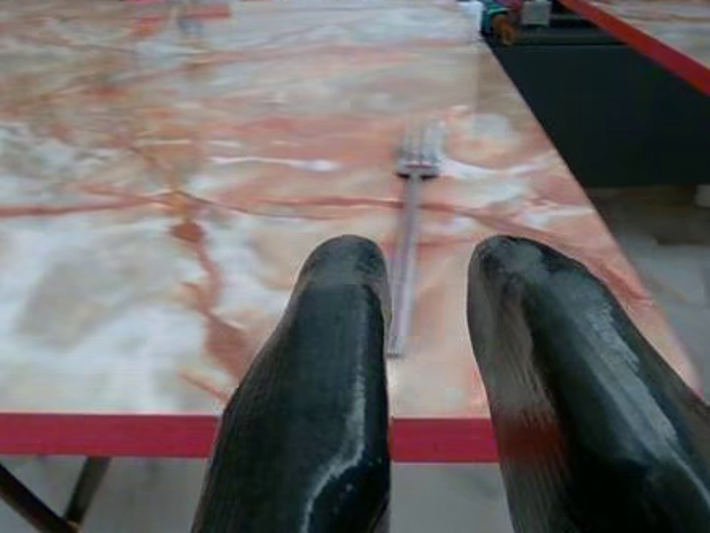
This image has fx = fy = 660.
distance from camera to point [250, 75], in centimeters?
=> Roughly 60.5 centimeters.
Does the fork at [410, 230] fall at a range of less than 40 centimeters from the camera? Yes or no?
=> Yes.
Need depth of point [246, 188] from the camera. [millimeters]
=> Roughly 362 millimeters.
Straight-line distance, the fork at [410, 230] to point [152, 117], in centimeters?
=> Roughly 27.1 centimeters.
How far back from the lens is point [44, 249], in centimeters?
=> Roughly 30.5 centimeters.
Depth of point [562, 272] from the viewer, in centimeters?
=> Roughly 7.9 centimeters.
